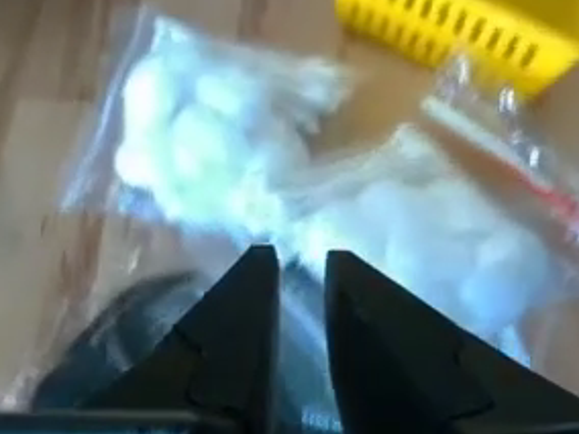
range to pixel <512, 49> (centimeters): 25.1
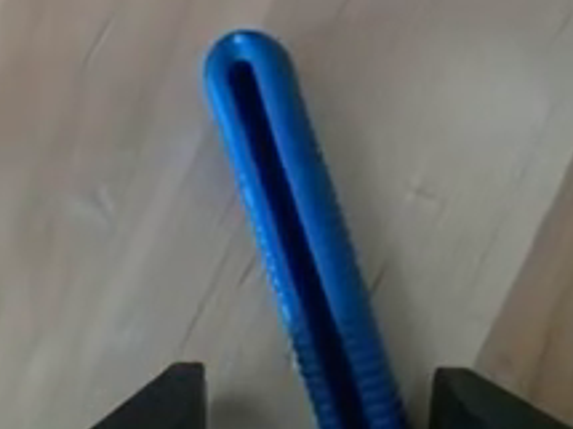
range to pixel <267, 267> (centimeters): 10.7
